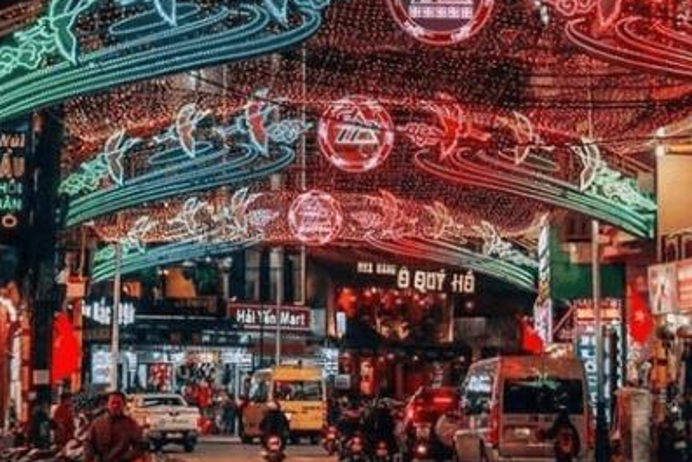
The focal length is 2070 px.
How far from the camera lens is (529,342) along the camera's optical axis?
67.9 meters

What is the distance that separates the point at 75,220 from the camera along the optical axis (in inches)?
1985

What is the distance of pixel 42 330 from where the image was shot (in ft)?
134

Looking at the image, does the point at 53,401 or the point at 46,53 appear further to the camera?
the point at 53,401

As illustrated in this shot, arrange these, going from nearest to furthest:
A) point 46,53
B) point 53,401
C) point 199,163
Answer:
point 46,53
point 53,401
point 199,163

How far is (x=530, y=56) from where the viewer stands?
40289 mm

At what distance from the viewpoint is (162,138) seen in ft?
159

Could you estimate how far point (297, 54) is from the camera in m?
43.2

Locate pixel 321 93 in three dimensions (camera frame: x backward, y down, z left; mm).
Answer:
(-47192, -3139, 556)

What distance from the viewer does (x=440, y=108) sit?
146ft

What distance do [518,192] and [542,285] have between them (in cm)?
1573

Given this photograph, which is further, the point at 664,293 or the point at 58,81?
the point at 664,293

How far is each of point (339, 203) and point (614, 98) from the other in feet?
47.1

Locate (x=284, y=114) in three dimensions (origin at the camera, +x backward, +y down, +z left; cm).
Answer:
(-4864, -274, 143)

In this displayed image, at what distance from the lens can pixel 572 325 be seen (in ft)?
191

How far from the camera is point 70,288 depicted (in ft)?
183

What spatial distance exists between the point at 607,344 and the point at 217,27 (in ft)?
79.4

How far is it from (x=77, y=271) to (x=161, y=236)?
434 centimetres

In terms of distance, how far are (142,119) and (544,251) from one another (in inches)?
791

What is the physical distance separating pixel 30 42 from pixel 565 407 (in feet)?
43.7

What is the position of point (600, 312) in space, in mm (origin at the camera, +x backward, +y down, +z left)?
(-51493, 2042, -6337)

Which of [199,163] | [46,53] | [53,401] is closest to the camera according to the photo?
[46,53]

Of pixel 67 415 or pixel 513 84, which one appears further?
pixel 513 84
